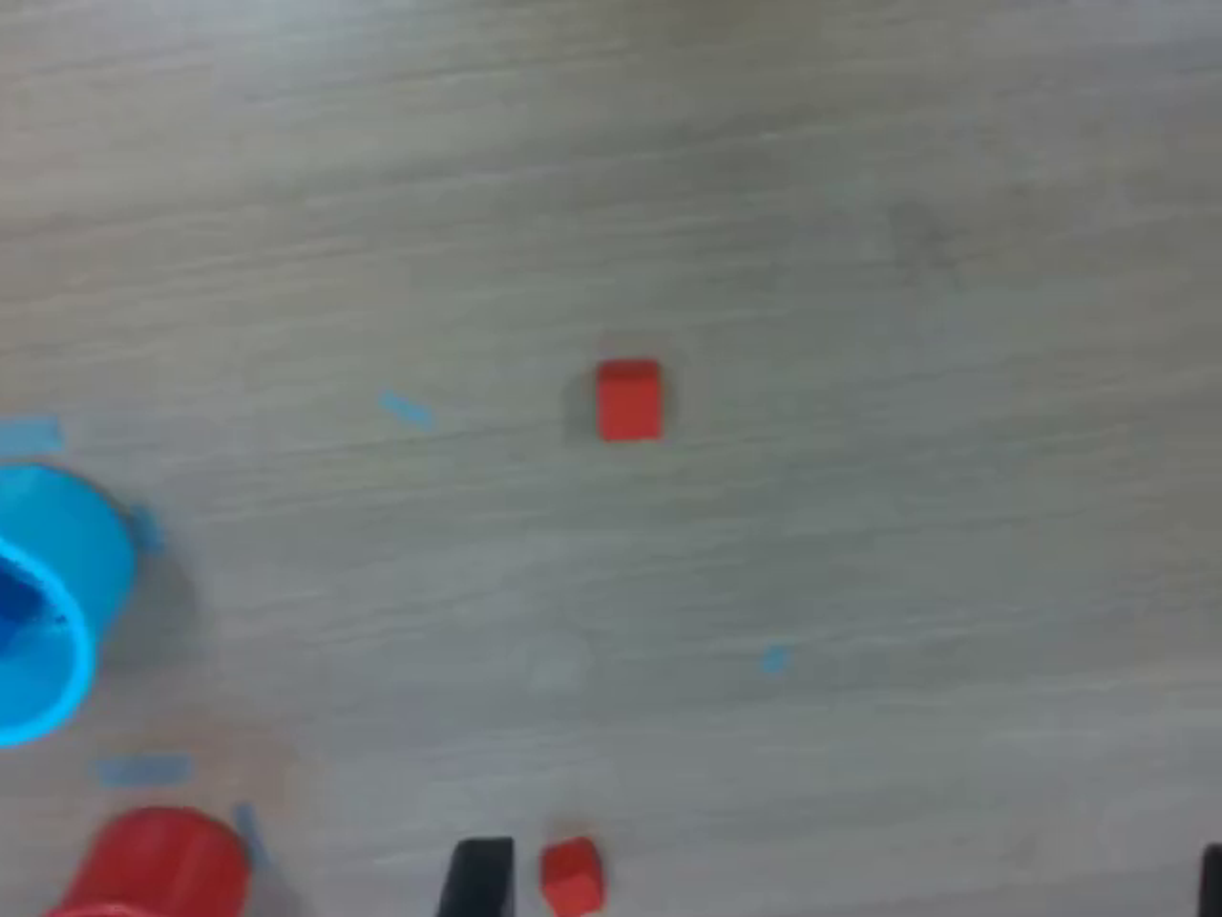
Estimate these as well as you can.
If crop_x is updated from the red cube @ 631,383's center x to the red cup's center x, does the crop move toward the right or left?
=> left
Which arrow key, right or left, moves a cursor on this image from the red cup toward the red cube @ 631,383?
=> right
